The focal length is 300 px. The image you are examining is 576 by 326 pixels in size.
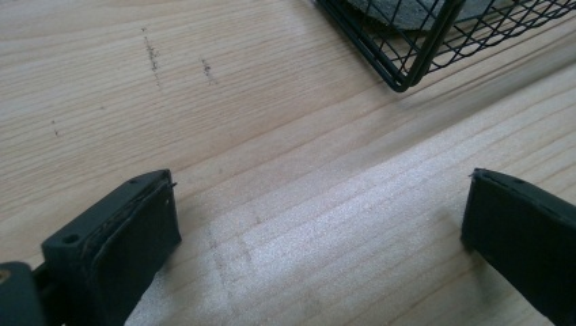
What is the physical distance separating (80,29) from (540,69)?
0.212 m

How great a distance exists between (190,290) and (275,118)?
6.8 centimetres

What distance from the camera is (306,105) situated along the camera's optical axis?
0.396ft

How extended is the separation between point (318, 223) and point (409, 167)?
1.59 inches

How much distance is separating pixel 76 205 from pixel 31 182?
0.068 ft

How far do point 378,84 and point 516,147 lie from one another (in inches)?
2.29

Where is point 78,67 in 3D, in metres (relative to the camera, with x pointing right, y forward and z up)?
(-0.092, 0.129, 0.042)

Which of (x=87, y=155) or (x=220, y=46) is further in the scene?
(x=220, y=46)

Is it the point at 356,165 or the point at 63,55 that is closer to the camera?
the point at 356,165

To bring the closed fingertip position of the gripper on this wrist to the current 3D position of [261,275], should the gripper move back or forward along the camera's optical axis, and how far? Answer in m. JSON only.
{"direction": "back", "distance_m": 0.021}

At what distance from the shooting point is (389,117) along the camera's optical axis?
0.118 metres

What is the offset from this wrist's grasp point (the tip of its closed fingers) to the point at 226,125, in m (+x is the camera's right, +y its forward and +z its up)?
(-0.035, 0.004, 0.021)

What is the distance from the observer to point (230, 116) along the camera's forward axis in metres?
0.118

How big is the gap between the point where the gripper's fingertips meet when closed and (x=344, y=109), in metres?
0.032

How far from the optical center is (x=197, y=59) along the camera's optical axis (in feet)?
0.431

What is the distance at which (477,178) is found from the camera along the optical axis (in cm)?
7.9

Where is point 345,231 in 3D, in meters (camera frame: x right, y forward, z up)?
(0.020, 0.098, -0.023)

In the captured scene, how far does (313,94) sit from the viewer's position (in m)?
0.123

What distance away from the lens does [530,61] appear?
132mm

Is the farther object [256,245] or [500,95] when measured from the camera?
[500,95]

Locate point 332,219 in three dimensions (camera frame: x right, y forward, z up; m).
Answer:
(0.015, 0.100, -0.019)

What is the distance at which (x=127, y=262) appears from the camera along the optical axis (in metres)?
0.063

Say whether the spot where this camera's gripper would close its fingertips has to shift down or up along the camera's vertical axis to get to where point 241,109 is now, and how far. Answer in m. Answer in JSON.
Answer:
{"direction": "up", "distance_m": 0.028}

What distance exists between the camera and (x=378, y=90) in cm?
12.5
